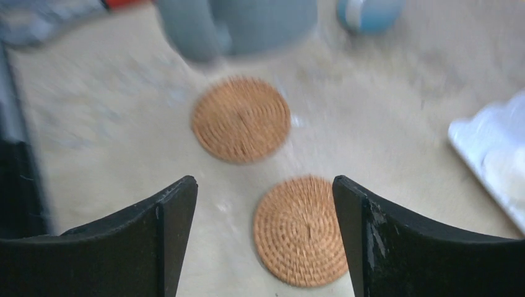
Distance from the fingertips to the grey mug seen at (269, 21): 8.4 cm.
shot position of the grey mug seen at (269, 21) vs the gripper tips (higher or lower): Higher.
